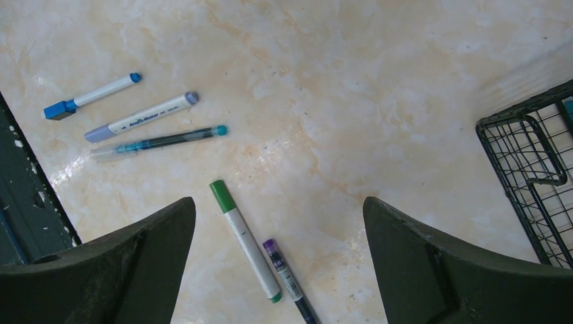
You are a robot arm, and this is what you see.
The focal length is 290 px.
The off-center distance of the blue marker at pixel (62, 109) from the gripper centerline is 221 mm left.
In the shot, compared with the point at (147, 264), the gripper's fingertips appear higher.
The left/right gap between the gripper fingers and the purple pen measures 12 mm left.
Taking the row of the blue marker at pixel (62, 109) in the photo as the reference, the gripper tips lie below it.
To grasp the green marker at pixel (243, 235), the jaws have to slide left.
